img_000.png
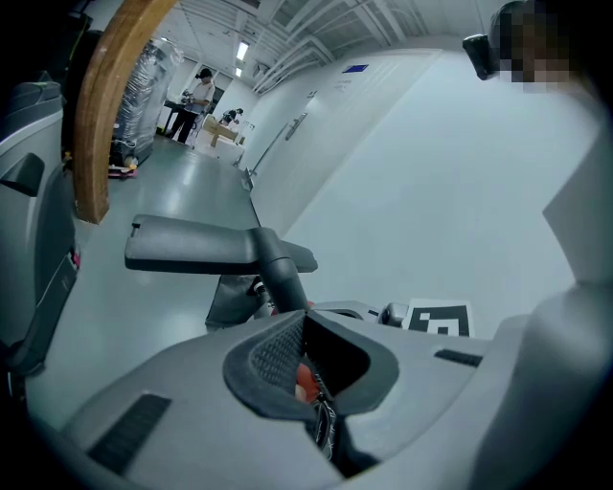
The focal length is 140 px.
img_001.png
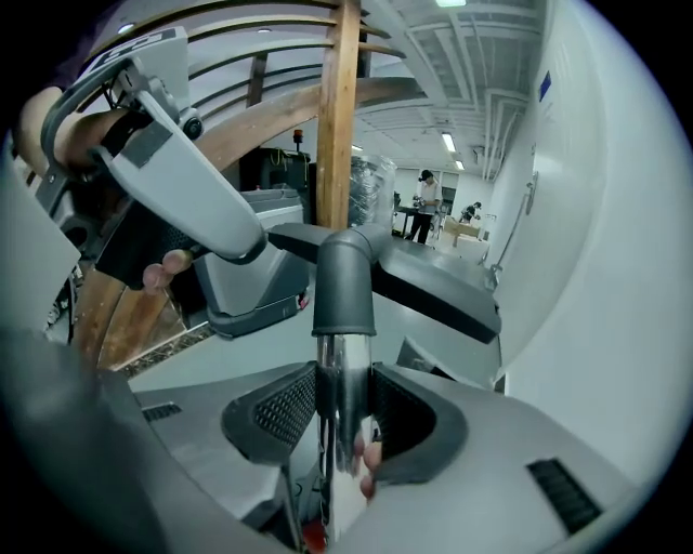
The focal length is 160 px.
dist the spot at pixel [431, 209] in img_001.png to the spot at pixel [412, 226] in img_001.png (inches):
21.4
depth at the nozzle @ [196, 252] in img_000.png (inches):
4.1
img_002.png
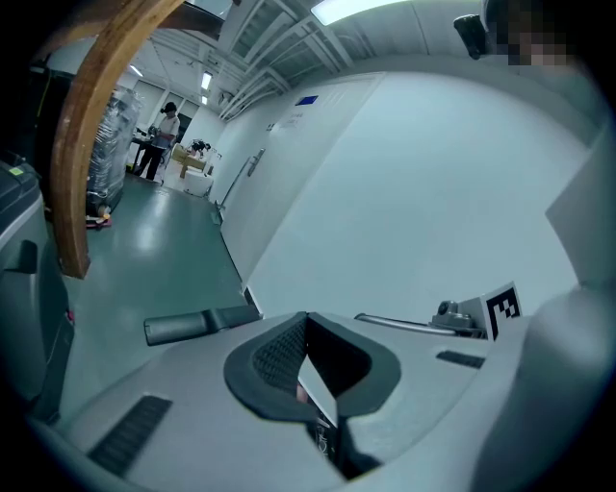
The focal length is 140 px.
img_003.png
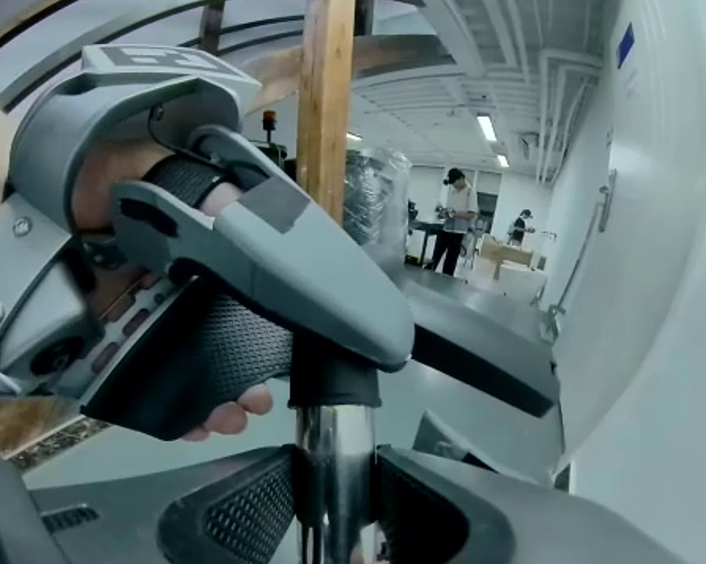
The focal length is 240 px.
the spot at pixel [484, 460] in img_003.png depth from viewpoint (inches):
9.9
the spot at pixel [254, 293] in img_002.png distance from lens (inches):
42.0
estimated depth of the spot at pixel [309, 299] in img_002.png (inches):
29.9
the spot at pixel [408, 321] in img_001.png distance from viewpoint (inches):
39.9
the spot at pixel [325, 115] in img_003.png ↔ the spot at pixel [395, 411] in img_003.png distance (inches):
48.0
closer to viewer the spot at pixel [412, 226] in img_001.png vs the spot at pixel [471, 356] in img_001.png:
spot at pixel [471, 356] in img_001.png
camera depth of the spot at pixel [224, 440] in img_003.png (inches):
24.9
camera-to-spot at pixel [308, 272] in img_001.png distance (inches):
40.3
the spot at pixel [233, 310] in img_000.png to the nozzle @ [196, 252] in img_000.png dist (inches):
19.0
